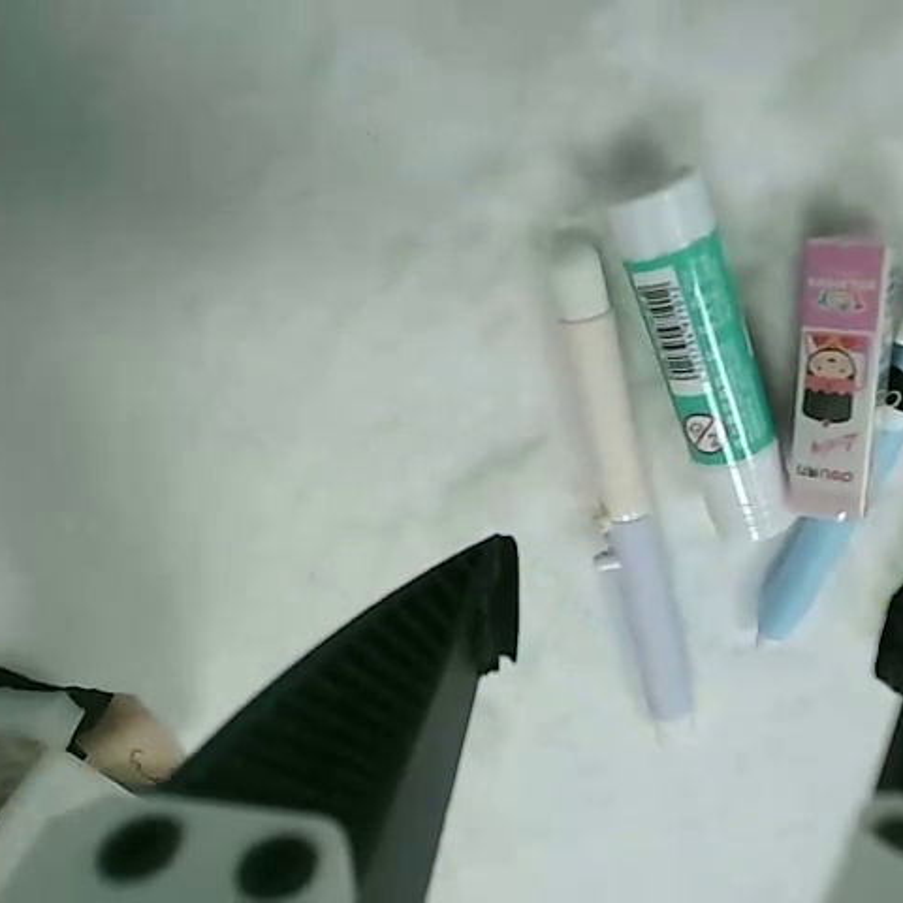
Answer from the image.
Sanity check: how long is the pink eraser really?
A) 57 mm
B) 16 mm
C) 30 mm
A)

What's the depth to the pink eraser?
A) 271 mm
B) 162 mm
B)

